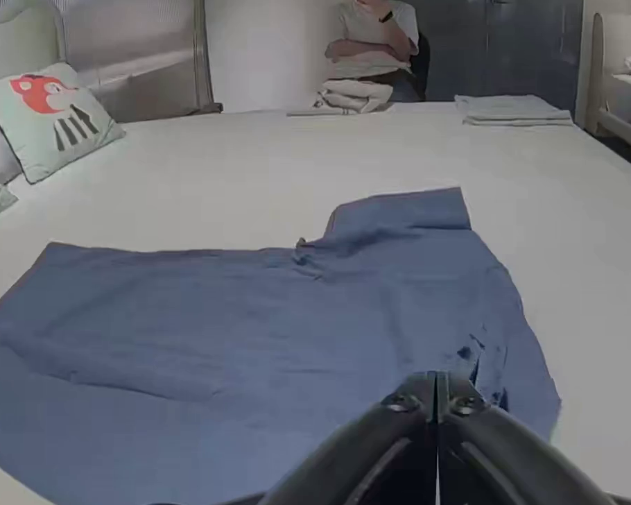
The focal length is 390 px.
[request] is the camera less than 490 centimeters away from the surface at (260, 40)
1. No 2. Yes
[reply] 2
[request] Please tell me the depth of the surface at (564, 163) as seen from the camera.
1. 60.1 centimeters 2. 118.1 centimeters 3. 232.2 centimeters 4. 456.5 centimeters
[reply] 1
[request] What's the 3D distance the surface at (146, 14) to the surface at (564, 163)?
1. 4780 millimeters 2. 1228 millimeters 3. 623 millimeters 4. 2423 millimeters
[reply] 4
